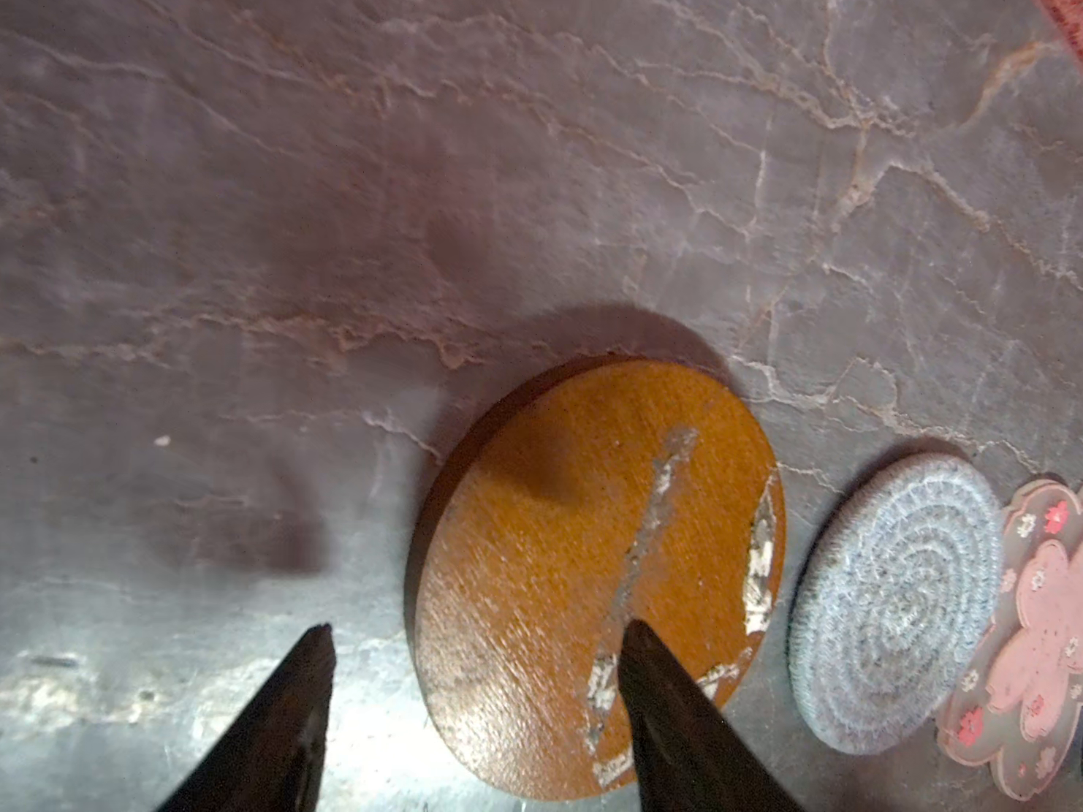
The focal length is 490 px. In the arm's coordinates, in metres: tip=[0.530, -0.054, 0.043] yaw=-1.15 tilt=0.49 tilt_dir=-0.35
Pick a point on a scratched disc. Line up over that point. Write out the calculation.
Scratched disc: pixel (606, 503)
Where the gripper would land: (452, 603)
Offset right in the picture ≈ 0.039 m
Offset up in the picture ≈ 0.018 m
Picture right, in the arm's axes = (cos(yaw), sin(yaw)) = (cos(-1.15), sin(-1.15)) = (0.408, -0.913)
Picture up, in the arm's axes = (-sin(yaw), cos(yaw)) = (0.913, 0.408)
Move = offset right × picture right + offset up × picture up = 0.039 × (0.408, -0.913) + 0.018 × (0.913, 0.408) = (0.032, -0.028) m
Goal = tip + move = (0.530, -0.054) + (0.032, -0.028) = (0.562, -0.082) m
Distance to move = √(0.032² + (-0.028)²) = 0.043 m
Lined up already (within 0.02 m)? 0.043 ≥ 0.02, so no
